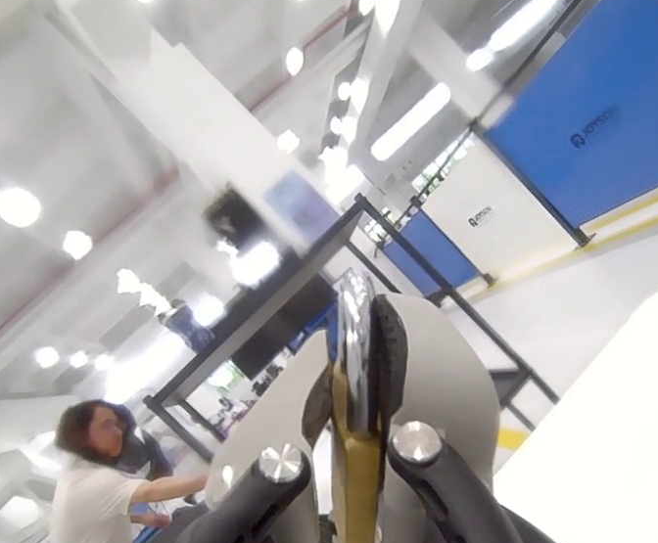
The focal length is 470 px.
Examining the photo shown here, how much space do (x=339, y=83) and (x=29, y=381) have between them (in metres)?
5.296

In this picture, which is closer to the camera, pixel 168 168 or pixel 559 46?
pixel 559 46

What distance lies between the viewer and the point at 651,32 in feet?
6.752

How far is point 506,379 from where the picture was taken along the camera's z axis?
1357mm

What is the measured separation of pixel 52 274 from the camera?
507.9 cm

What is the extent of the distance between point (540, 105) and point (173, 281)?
182.18 inches

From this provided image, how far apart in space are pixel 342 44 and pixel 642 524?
18.584 ft

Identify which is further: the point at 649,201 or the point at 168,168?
the point at 168,168

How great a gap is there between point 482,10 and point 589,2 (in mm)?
4102

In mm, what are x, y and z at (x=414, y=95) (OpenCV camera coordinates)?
(1081, -2173, 6089)

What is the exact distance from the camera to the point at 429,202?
4.243 meters

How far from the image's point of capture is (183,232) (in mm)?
5641

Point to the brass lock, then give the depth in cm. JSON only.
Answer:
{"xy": [360, 472], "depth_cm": 10.3}

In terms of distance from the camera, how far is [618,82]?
2.331m

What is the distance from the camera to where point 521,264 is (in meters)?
3.901

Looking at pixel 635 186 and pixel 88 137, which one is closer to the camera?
pixel 635 186

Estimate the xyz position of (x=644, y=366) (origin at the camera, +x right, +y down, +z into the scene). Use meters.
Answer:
(0.372, 0.108, 0.511)

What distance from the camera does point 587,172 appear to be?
2853 mm
